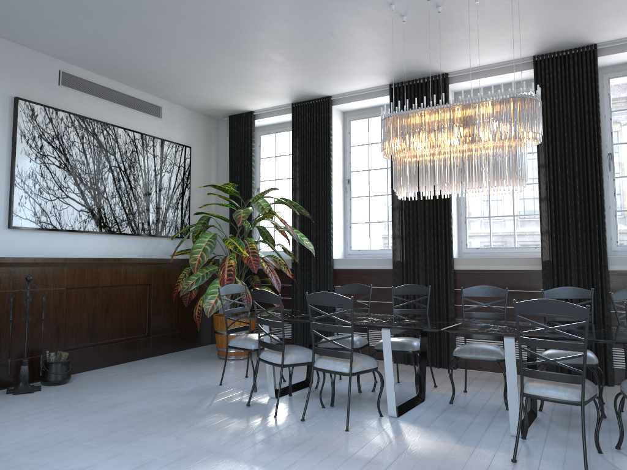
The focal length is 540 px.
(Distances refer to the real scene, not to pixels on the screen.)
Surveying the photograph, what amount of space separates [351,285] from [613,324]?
99.2 inches

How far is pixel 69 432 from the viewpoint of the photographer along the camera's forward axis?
3732mm

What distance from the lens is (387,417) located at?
13.4 feet

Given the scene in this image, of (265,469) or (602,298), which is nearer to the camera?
(265,469)

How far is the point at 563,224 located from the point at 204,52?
4.02 metres

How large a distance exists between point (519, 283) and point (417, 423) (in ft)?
7.75

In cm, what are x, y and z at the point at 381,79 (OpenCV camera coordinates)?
(80, -157, 637)

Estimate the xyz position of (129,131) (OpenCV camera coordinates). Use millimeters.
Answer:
(-2217, -981, 6538)

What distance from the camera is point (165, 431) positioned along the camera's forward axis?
12.4 ft

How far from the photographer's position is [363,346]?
16.5 feet

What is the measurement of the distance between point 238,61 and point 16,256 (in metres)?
2.95

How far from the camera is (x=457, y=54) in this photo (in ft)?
18.4

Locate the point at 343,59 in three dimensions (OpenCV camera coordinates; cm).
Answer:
(32, -163, 575)

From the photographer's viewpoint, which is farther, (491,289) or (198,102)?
(198,102)

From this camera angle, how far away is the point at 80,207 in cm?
586

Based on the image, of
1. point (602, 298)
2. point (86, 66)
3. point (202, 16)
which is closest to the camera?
point (202, 16)

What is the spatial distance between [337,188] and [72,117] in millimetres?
3269

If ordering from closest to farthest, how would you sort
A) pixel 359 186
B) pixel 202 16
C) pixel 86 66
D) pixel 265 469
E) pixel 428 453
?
pixel 265 469 → pixel 428 453 → pixel 202 16 → pixel 86 66 → pixel 359 186

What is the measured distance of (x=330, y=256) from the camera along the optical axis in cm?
683

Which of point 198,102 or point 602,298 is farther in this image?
point 198,102

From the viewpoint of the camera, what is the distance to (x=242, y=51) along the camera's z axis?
553cm

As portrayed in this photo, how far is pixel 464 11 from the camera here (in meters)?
4.65

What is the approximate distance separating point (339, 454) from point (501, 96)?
106 inches
